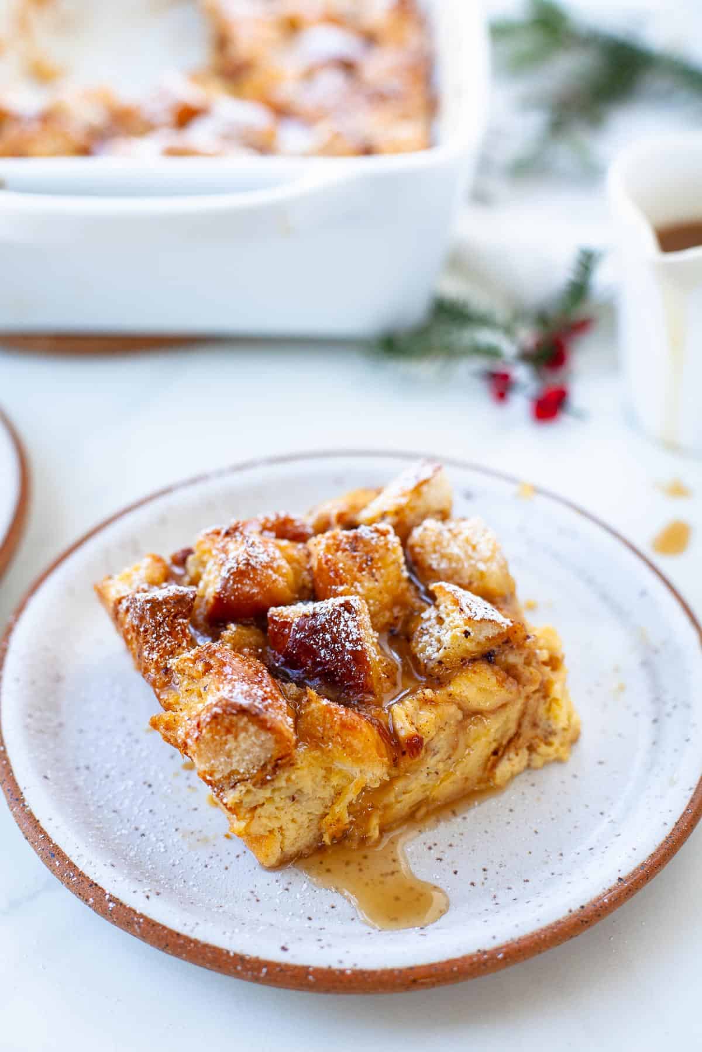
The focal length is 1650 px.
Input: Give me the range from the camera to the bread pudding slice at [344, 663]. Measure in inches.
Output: 16.0 in
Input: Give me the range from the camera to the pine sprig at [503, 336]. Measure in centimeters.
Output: 59.9 cm
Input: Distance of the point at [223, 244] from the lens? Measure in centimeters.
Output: 54.4 cm
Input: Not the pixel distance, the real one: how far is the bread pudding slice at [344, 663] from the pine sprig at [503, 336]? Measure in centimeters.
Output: 22.6 cm
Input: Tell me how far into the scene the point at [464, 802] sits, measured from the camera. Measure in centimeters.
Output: 42.0 cm
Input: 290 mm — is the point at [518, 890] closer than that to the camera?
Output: No
